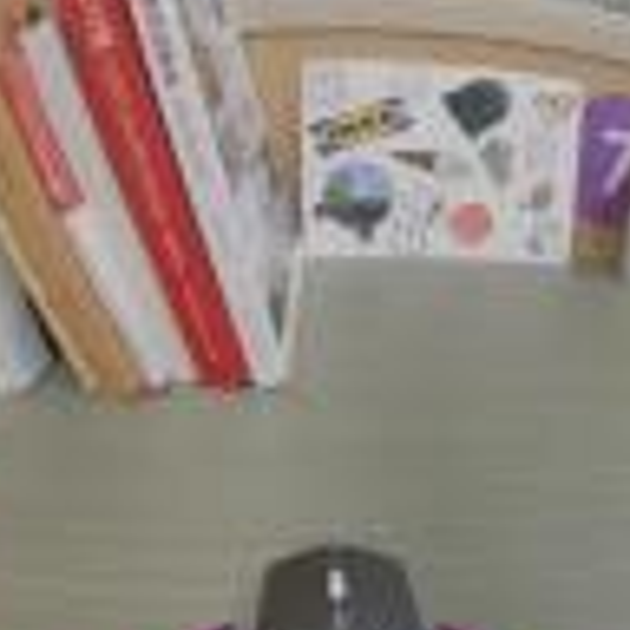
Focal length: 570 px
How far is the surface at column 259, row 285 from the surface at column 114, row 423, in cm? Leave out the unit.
10.8
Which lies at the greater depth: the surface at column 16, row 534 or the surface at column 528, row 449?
surface at column 528, row 449
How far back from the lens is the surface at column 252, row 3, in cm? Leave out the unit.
36.3
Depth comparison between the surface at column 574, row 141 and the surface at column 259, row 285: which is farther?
surface at column 574, row 141
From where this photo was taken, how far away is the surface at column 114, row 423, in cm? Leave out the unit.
29.5
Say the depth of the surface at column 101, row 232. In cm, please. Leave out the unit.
26.1
